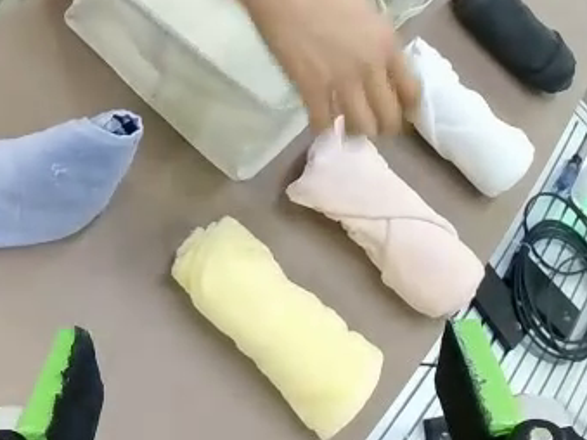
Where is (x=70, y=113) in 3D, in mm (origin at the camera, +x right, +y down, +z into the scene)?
(-228, -107, 606)

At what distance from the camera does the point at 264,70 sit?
70.3 cm

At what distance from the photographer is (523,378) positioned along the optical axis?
876mm

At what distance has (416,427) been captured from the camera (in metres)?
0.79

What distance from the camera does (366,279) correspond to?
26.29 inches

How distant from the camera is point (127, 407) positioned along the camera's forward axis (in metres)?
0.54

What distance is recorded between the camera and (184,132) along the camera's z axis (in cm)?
63.7

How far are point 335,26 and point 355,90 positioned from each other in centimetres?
4.8

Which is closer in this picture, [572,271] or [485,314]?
[485,314]

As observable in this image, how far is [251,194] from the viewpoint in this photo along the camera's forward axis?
0.65 m

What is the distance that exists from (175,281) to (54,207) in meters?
0.15

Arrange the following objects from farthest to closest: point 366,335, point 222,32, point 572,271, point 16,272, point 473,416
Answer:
point 572,271
point 222,32
point 366,335
point 16,272
point 473,416

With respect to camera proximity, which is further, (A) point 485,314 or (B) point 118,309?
(A) point 485,314

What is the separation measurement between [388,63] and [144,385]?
1.155 feet

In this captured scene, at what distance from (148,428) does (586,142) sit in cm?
93.5

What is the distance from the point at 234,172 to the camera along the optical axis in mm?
639

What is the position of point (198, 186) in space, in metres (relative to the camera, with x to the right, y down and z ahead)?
(-0.097, -0.034, 0.632)

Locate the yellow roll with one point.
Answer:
[276, 324]
